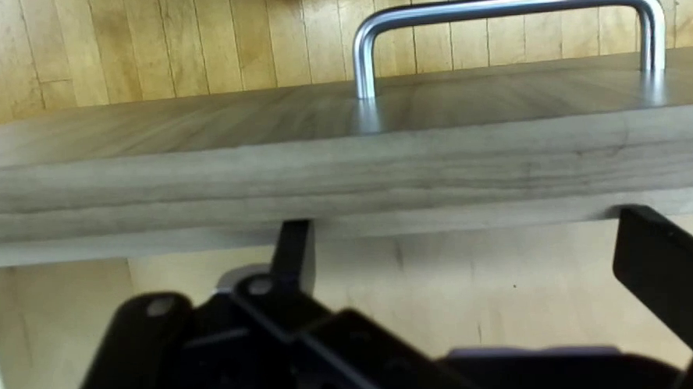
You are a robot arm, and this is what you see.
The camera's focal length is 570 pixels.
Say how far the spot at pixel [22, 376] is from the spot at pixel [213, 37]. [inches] 29.5in
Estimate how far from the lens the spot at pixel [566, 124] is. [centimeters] 13.8cm
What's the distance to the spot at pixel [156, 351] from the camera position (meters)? 0.098m
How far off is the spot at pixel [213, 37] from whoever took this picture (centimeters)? 88.7cm
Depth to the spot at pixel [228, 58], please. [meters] 0.895m
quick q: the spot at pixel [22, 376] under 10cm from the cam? no
